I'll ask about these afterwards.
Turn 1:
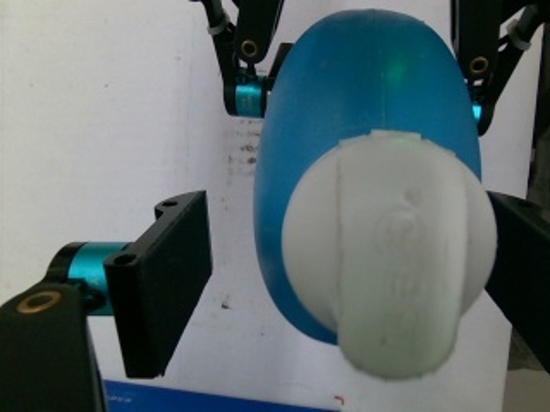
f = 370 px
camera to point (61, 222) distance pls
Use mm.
Approx. 368 mm
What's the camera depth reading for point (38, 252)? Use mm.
Approx. 373 mm
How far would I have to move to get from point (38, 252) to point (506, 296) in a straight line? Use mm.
Approx. 402 mm
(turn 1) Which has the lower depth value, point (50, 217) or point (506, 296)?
Point (506, 296)
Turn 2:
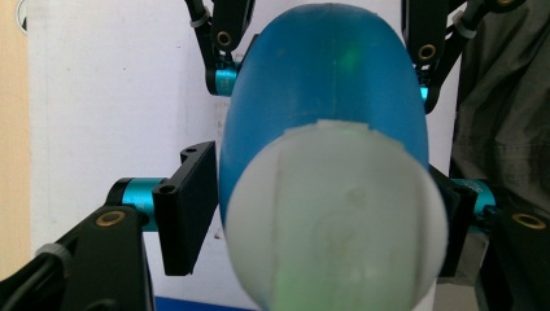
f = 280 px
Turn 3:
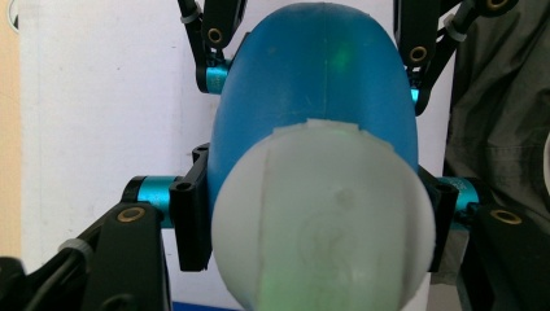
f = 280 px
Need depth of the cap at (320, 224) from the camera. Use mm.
Approx. 52 mm
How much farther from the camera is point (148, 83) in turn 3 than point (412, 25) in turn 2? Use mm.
244 mm
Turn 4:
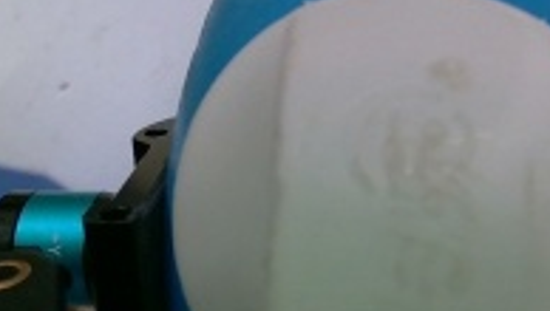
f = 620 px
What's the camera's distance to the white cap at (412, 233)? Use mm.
Approx. 55 mm
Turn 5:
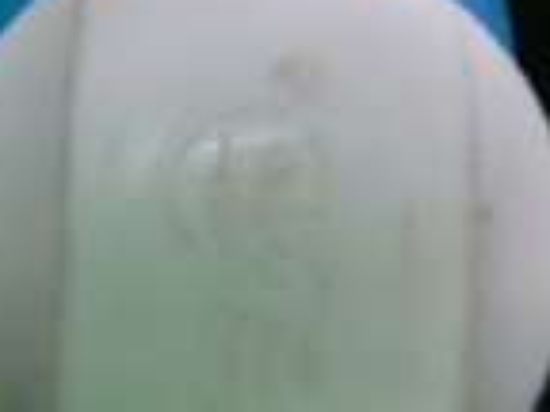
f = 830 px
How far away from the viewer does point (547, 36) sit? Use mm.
Approx. 117 mm
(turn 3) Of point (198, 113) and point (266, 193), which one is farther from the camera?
Point (198, 113)
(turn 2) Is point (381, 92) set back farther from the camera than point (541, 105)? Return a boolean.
False
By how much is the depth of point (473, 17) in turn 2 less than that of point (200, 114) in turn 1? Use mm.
254 mm
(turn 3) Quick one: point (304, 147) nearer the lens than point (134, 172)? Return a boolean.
True
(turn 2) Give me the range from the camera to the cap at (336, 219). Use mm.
Approx. 55 mm
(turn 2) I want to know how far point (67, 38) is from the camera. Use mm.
Approx. 339 mm
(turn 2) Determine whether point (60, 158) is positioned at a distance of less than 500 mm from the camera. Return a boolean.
True
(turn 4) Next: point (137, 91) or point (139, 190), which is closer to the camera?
Point (139, 190)
